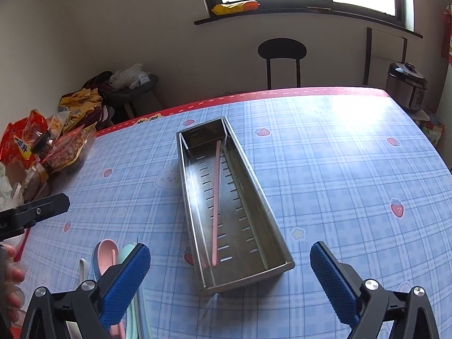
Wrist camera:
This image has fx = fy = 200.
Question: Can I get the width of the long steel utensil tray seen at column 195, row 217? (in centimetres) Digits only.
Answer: 9.7

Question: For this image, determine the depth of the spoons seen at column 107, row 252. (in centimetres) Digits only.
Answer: 24.6

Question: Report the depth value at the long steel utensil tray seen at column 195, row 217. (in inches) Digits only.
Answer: 9.9

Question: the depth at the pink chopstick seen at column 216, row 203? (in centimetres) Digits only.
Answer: 28.8

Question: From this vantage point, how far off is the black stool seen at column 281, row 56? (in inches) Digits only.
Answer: 32.4

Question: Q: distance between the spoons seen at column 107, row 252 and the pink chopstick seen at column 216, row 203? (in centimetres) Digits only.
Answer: 18.5

